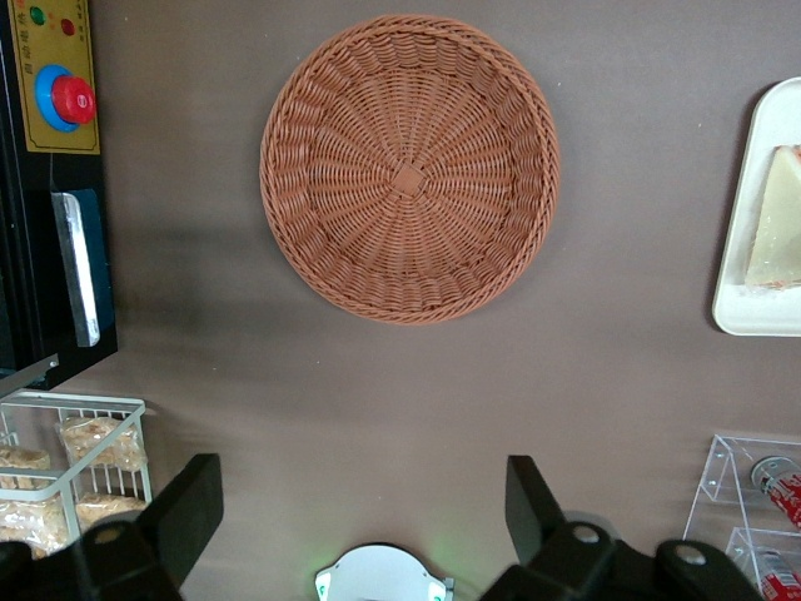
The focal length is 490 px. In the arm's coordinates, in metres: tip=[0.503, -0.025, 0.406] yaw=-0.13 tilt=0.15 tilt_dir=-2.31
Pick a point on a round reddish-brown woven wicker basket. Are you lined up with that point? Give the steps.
Round reddish-brown woven wicker basket: at (409, 153)
Going straight down, the gripper lands at: (420, 253)
Gap right in the picture ≈ -0.011 m
Gap up in the picture ≈ 0.106 m
Picture right, in the arm's axes = (cos(yaw), sin(yaw)) = (cos(-0.13), sin(-0.13)) = (0.992, -0.130)
Picture up, in the arm's axes = (-sin(yaw), cos(yaw)) = (0.130, 0.992)
Move = gap right × picture right + gap up × picture up = -0.011 × (0.992, -0.130) + 0.106 × (0.130, 0.992) = (0.003, 0.107) m
New position = tip + move = (0.503, -0.025) + (0.003, 0.107) = (0.506, 0.082) m
Distance to move = √(0.003² + 0.107²) = 0.107 m
Lined up (within 0.02 m)? 0.107 ≥ 0.02, so no
